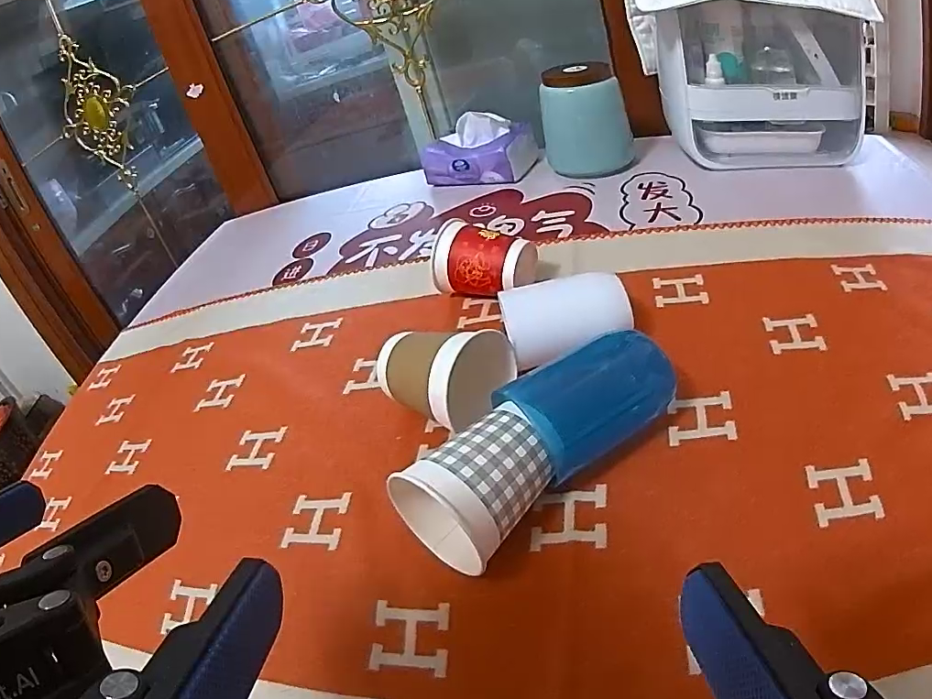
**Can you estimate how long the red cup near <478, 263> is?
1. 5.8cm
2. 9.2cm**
2. 9.2cm

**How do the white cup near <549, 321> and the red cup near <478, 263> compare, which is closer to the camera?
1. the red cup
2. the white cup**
2. the white cup

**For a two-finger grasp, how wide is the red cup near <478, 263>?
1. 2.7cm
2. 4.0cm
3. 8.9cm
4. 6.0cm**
4. 6.0cm

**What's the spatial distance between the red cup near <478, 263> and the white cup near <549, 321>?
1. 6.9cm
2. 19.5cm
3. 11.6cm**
3. 11.6cm

